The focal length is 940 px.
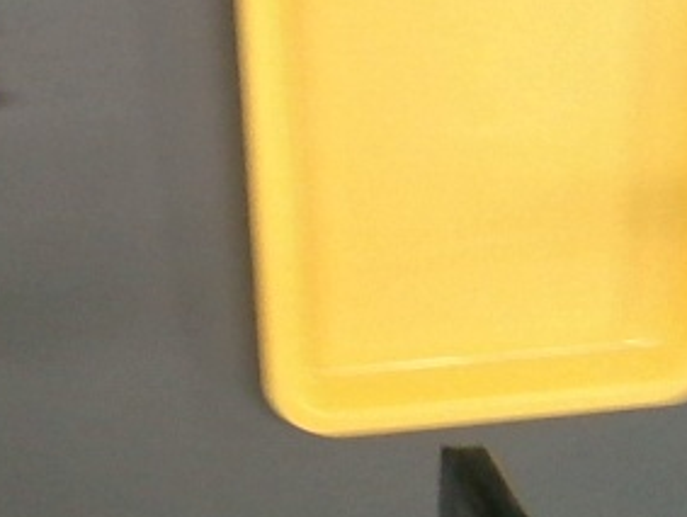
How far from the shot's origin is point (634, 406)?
0.62 meters

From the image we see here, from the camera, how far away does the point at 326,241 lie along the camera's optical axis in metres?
0.54

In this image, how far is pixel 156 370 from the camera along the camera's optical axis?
563 millimetres

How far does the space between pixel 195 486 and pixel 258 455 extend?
0.04m

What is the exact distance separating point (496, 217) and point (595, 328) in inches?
3.93

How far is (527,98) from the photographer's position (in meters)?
0.53

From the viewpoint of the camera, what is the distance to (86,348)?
1.803 ft

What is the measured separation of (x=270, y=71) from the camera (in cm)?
47.0

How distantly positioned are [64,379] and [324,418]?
0.509ft

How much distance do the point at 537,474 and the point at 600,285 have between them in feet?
0.44

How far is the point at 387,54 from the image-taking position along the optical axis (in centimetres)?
50.3

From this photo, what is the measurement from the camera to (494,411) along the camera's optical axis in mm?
584

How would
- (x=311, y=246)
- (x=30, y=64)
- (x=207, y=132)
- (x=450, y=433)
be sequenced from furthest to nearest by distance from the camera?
(x=450, y=433), (x=311, y=246), (x=207, y=132), (x=30, y=64)

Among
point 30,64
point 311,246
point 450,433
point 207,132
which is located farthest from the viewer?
point 450,433

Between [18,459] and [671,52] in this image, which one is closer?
[671,52]

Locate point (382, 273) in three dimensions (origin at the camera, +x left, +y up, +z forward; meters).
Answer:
(-0.021, -0.008, 0.556)

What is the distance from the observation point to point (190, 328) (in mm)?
555

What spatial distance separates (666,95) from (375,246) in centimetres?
18.0

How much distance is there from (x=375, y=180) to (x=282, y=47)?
0.10 meters

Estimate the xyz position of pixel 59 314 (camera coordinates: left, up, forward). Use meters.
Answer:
(0.165, -0.033, 0.538)

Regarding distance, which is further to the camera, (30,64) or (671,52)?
(671,52)

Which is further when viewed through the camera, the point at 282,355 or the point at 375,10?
the point at 282,355

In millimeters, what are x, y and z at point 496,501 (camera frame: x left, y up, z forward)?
(-20, -33, 138)
